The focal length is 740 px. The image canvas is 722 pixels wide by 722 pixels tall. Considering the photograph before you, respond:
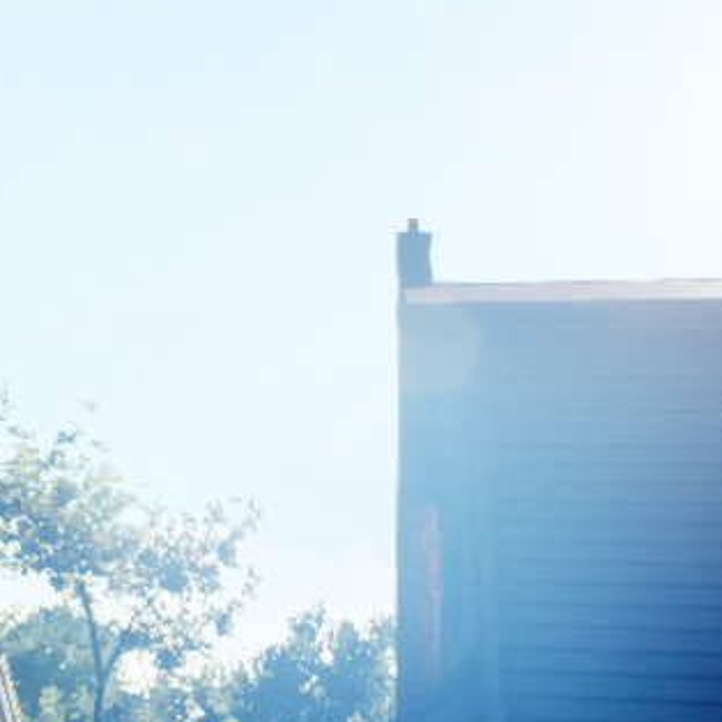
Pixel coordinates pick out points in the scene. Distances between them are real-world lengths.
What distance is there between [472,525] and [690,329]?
104 inches

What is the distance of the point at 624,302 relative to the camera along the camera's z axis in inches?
256

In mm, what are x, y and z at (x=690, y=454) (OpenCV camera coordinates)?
(2697, 804, 6200)

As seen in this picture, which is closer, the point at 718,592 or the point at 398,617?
the point at 718,592

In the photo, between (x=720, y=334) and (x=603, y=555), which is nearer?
(x=603, y=555)

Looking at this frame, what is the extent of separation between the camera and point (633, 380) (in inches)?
260

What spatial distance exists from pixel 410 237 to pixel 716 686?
9676 mm

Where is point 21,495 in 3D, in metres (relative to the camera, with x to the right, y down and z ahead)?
(-19.73, 7.95, 40.96)

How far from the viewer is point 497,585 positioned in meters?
5.67

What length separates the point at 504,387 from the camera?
661 cm

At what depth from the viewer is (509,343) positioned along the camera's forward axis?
686 cm

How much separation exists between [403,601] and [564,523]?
189 inches

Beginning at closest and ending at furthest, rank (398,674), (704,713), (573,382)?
1. (704,713)
2. (573,382)
3. (398,674)

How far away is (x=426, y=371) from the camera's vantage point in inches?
477

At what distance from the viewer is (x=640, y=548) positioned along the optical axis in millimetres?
5787

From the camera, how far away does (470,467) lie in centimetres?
621

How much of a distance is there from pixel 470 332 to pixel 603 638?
270 cm

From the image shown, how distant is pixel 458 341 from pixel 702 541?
2593 millimetres

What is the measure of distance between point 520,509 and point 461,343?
1.72 meters

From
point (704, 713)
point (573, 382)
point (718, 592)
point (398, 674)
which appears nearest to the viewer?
point (704, 713)

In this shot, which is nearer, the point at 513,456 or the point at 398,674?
the point at 513,456

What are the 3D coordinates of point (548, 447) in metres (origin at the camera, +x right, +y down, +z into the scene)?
(1.56, 0.76, 6.28)

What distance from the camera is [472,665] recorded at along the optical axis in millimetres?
5360
